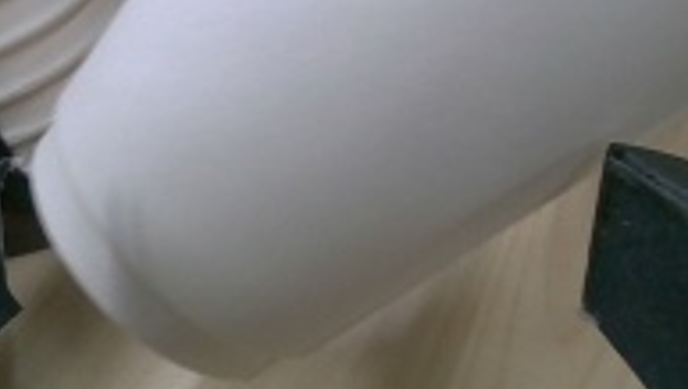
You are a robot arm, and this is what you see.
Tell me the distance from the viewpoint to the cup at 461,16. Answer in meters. I'd estimate 0.107m.
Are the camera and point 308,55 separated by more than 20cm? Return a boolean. false
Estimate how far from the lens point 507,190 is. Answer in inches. The depth is 4.9in.
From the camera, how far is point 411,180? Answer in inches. Looks like 4.7in.
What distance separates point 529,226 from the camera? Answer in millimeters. Depth: 207mm.
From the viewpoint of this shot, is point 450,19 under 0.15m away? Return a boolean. true
